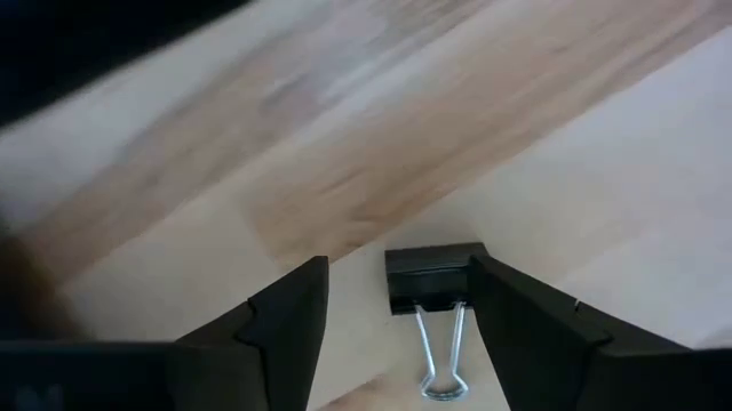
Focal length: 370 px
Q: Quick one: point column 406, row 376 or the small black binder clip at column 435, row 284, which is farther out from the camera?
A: point column 406, row 376
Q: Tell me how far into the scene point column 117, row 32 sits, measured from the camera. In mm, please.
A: 114mm
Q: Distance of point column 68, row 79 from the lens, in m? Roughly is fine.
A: 0.12m
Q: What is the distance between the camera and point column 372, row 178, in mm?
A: 123mm
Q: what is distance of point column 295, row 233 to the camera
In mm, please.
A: 126mm
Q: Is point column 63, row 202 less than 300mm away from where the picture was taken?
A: yes
